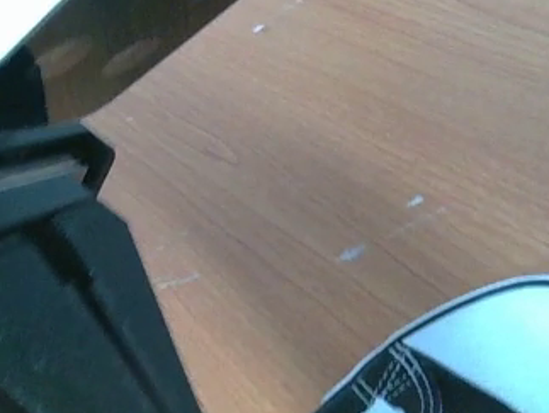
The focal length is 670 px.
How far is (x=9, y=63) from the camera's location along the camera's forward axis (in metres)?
0.082

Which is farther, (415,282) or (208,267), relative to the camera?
(208,267)

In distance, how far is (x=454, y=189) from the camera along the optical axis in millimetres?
317

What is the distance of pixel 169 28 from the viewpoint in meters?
0.106

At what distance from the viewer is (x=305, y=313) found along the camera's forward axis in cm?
29.4

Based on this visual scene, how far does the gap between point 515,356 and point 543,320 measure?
0.015m

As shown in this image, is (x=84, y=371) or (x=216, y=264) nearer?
(x=84, y=371)

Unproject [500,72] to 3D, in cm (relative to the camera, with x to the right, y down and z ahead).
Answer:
(11.2, -6.7, 36.2)

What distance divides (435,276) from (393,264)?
0.063ft

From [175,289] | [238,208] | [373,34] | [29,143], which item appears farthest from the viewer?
[373,34]

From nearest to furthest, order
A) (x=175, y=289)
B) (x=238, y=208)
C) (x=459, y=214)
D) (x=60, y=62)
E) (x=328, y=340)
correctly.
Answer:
(x=60, y=62), (x=328, y=340), (x=459, y=214), (x=175, y=289), (x=238, y=208)

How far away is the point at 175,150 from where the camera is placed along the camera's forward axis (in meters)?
0.406

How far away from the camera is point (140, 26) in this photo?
0.098m

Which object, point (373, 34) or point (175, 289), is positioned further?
point (373, 34)

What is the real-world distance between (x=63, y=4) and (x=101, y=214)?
63mm

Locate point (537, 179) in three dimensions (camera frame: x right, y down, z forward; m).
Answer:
(0.111, -0.011, 0.307)

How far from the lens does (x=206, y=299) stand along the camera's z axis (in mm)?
316

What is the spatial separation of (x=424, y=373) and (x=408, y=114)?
0.177 metres

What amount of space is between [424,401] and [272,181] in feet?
0.576

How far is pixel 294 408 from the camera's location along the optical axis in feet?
0.864

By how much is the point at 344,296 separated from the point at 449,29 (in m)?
0.185

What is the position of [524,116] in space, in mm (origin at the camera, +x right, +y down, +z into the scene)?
(115, -41, 335)

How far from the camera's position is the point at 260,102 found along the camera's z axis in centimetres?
41.1
